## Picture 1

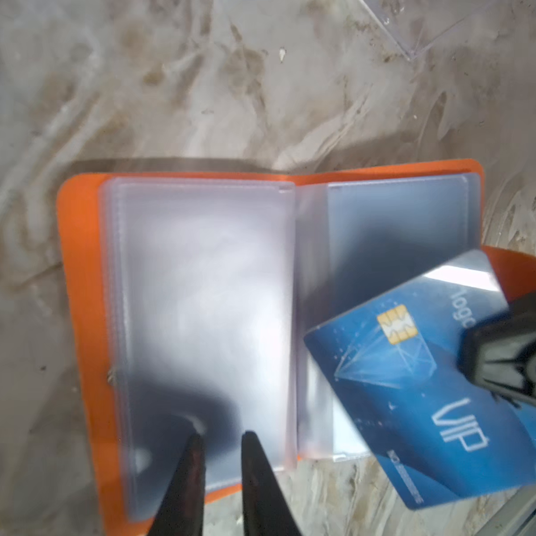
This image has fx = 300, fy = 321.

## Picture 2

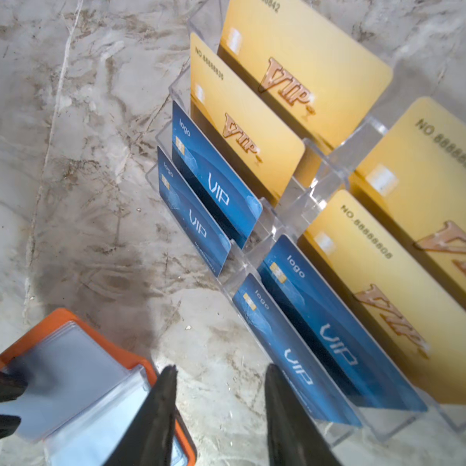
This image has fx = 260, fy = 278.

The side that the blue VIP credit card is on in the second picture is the right.
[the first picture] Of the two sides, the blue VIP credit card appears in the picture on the right.
